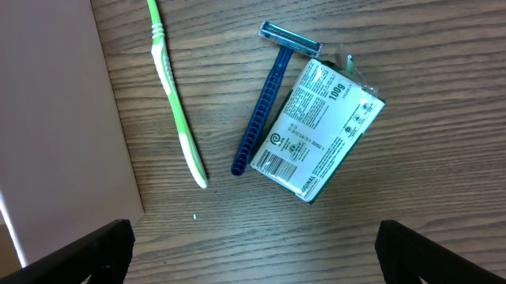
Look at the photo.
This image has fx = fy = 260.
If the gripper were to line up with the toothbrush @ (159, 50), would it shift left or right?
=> left
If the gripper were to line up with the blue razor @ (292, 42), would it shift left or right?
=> right
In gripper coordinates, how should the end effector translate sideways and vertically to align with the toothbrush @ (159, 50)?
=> left by 68 millimeters; up by 54 millimeters
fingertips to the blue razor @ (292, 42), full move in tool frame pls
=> right by 28 millimeters; up by 60 millimeters; forward by 112 millimeters
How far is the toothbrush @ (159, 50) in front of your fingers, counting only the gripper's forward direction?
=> 127 millimeters
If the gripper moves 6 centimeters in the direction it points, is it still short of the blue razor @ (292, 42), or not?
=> yes
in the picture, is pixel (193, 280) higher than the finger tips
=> no
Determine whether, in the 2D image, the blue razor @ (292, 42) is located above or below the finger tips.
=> above
